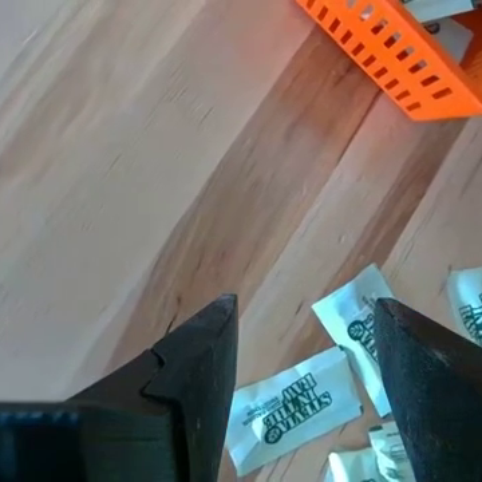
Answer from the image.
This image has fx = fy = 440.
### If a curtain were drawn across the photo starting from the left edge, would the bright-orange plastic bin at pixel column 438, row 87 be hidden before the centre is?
no

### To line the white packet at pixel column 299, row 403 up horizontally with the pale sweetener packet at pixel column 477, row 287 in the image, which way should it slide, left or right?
right

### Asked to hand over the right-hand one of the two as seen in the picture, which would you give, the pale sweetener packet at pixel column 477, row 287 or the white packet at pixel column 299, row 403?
the pale sweetener packet

